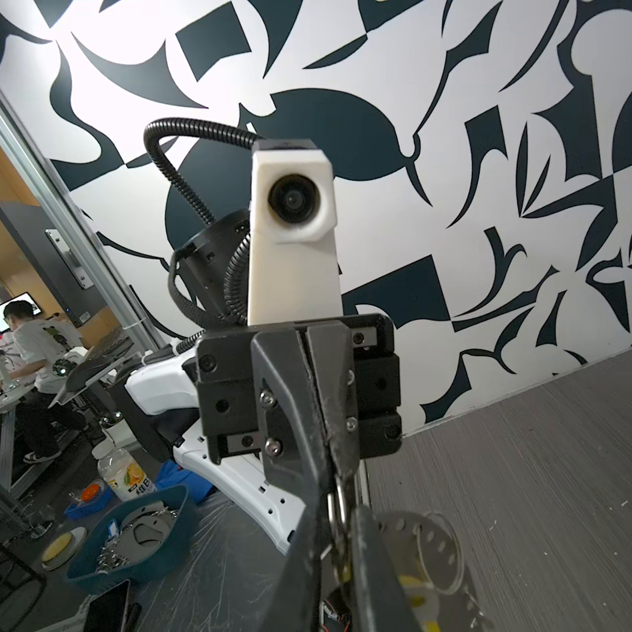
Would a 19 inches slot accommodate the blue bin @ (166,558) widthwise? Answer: yes
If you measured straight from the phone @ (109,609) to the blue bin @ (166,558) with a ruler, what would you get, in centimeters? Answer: 10.4 centimeters
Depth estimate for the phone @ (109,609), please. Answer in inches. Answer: About 24.0 inches.
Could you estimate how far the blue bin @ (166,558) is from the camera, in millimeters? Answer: It's about 652 millimeters away.
